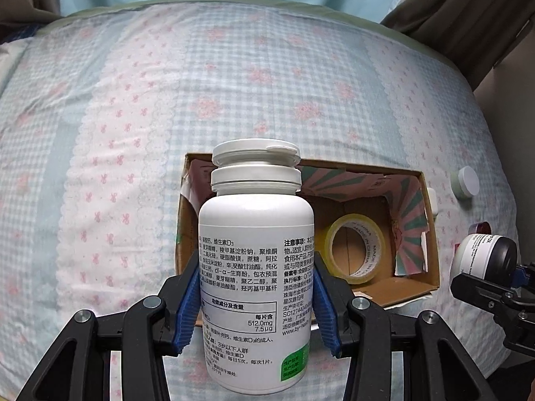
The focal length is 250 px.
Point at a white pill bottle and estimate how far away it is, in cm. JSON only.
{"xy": [256, 270], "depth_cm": 7.7}
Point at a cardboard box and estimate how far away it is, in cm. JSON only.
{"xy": [430, 270], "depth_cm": 25.0}
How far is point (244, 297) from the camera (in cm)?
7.6
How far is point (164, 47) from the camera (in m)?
0.40
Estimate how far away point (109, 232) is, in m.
0.29
